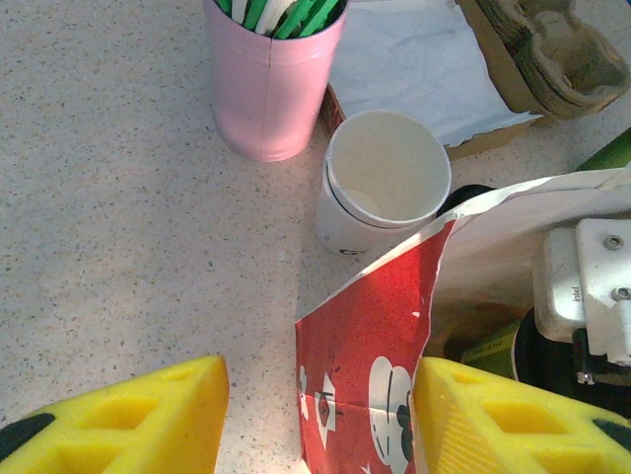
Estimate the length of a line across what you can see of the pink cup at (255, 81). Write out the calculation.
Real size ≈ 9.1 cm
Edges: (213, 78), (325, 88)
Apparent size = sqrt((325 - 213)^2 + (88 - 78)^2) = 112 px
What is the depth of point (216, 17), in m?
0.247
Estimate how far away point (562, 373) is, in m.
0.213
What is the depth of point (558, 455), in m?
0.057
